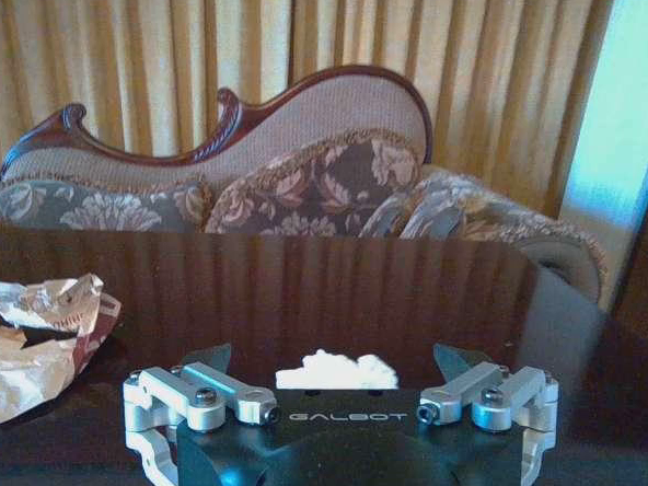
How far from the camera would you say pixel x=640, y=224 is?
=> 1.57m
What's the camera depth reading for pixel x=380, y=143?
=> 1.45m
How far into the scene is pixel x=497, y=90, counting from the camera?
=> 2.23m
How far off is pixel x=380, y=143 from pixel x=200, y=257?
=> 1.07m
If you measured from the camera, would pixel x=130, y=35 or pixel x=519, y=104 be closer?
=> Pixel x=130, y=35
